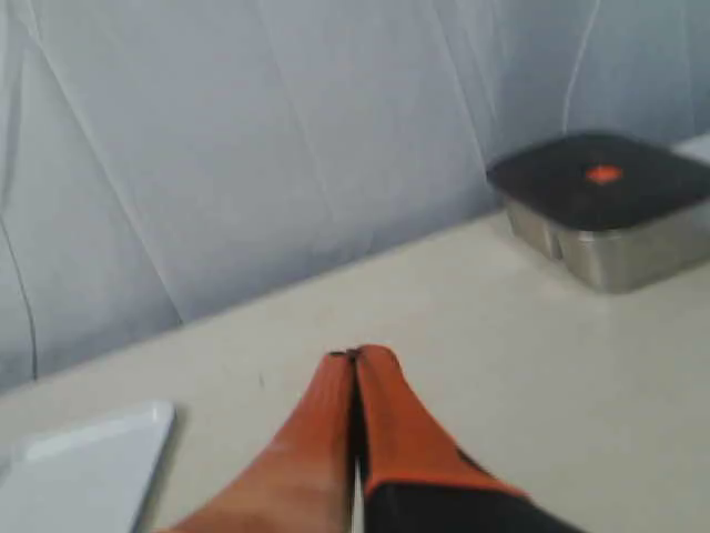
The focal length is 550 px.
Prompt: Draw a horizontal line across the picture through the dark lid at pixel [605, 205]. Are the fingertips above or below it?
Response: Below.

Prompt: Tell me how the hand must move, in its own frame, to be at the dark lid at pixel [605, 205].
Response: Right 22.8 centimetres / down 6.7 centimetres / forward 37.0 centimetres.

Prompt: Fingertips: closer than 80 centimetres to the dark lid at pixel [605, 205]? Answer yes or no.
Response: Yes.

